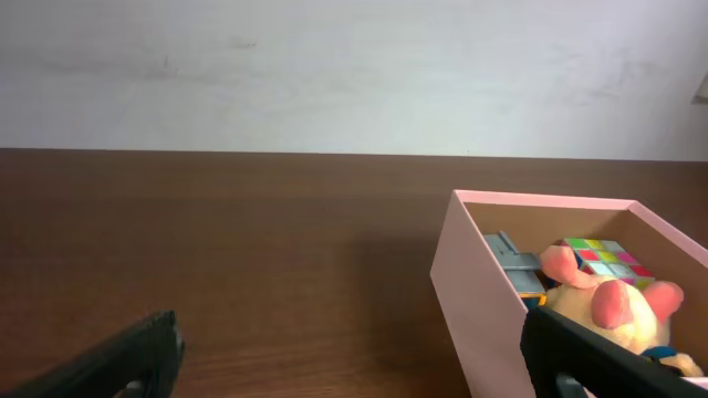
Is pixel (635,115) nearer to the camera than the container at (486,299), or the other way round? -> the container at (486,299)
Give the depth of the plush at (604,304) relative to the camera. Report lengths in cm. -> 23.0 cm
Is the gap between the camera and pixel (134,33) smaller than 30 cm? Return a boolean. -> false
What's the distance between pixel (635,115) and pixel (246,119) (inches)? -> 29.5 in
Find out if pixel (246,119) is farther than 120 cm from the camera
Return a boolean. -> false
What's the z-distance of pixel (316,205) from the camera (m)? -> 0.477 m
